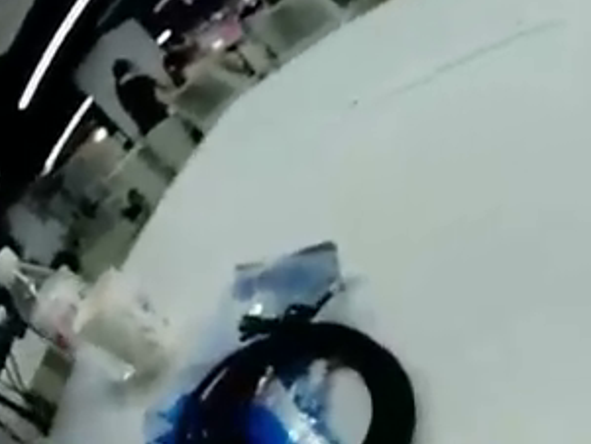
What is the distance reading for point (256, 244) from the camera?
1.220 ft

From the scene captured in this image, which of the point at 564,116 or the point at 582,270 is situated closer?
the point at 582,270

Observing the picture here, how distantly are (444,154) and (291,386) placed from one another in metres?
0.18

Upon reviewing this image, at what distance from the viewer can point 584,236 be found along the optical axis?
152 millimetres

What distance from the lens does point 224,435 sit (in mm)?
179

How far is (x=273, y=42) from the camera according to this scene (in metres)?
2.56

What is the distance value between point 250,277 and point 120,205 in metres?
4.26

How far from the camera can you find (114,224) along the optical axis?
454.7cm

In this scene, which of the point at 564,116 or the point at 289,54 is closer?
the point at 564,116

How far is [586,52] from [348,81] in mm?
341

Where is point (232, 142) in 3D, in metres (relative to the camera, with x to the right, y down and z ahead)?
(-0.118, -0.146, 0.756)

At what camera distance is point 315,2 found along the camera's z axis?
236.1 centimetres

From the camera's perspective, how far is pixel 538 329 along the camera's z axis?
0.14 metres

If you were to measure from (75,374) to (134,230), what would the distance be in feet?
12.90

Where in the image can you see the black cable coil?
(315,431)

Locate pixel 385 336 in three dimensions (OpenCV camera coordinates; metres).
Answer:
(0.043, 0.056, 0.194)

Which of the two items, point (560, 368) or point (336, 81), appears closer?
point (560, 368)

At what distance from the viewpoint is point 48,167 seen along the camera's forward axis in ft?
15.01
